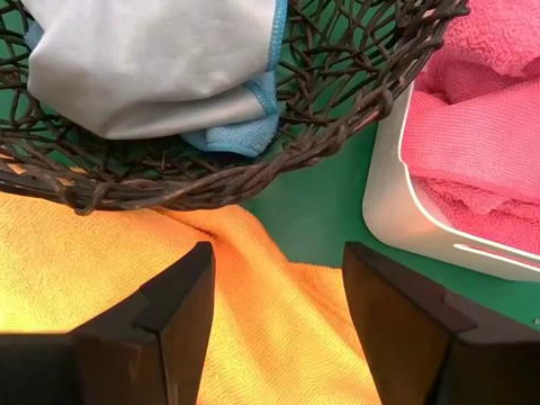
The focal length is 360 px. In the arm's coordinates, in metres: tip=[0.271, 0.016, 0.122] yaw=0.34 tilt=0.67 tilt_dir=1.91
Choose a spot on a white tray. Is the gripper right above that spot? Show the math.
White tray: pixel (390, 219)
Where the gripper would land: (262, 291)
Offset right in the picture: about 0.072 m
Offset up in the picture: about 0.038 m
Picture right, in the arm's axes = (cos(yaw), sin(yaw)) = (cos(0.34), sin(0.34)) = (0.943, 0.333)
Picture up, in the arm's axes = (-sin(yaw), cos(yaw)) = (-0.333, 0.943)
Move = offset right * picture right + offset up * picture up = 0.072 * (0.943, 0.333) + 0.038 * (-0.333, 0.943) = (0.055, 0.060) m
Target = tip + move = (0.271, 0.016) + (0.055, 0.060) = (0.326, 0.076) m
Distance to move = sqrt(0.055^2 + 0.060^2) = 0.081 m
Lined up (within 0.02 m)? 0.081 >= 0.02, so no
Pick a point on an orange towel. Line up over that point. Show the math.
Orange towel: pixel (54, 280)
Where the gripper would land: (262, 291)
Offset right in the picture: about -0.108 m
Offset up in the picture: about 0.002 m
Picture right, in the arm's axes = (cos(yaw), sin(yaw)) = (cos(0.34), sin(0.34)) = (0.943, 0.333)
Picture up, in the arm's axes = (-sin(yaw), cos(yaw)) = (-0.333, 0.943)
Move = offset right * picture right + offset up * picture up = -0.108 * (0.943, 0.333) + 0.002 * (-0.333, 0.943) = (-0.103, -0.034) m
Target = tip + move = (0.271, 0.016) + (-0.103, -0.034) = (0.168, -0.018) m
Distance to move = sqrt((-0.103)^2 + (-0.034)^2) = 0.108 m
Lined up before the move (within 0.02 m)? 0.108 >= 0.02, so no
